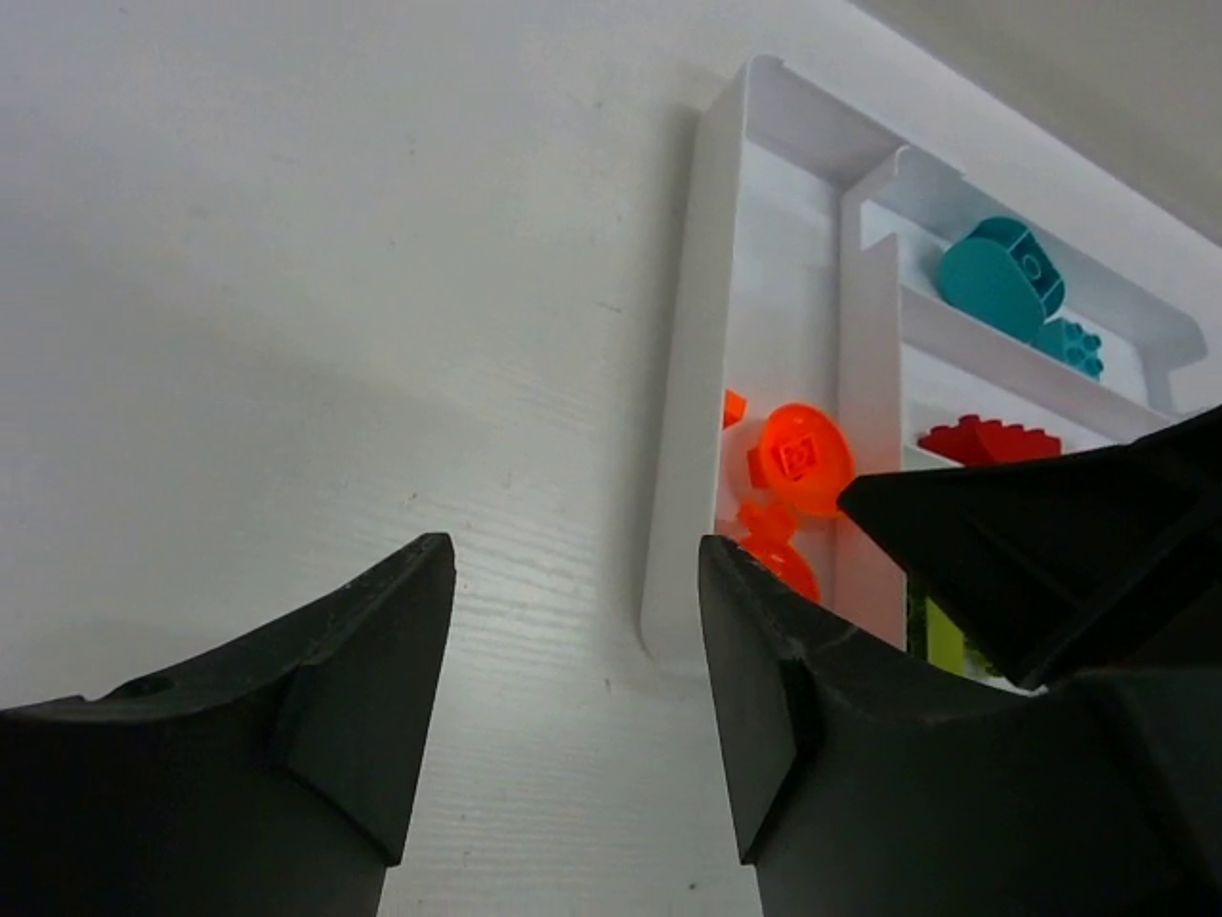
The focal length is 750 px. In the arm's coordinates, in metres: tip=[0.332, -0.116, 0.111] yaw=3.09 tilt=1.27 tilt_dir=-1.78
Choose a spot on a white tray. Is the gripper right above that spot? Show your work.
White tray: at (821, 218)
Where the gripper would land: (452, 623)
Offset right in the image ≈ 0.172 m
Offset up in the image ≈ 0.210 m
Image right, in the arm's axes = (cos(yaw), sin(yaw)) = (cos(3.09), sin(3.09)) = (-0.999, 0.052)
Image up, in the arm's axes = (-sin(yaw), cos(yaw)) = (-0.052, -0.999)
Move = offset right · image right + offset up · image up = 0.172 · (-0.999, 0.052) + 0.210 · (-0.052, -0.999) = (-0.183, -0.201) m
Goal = tip + move = (0.332, -0.116) + (-0.183, -0.201) = (0.149, -0.317) m
Length of the move = √((-0.183)² + (-0.201)²) = 0.272 m
Lined up (within 0.02 m)? 0.272 ≥ 0.02, so no
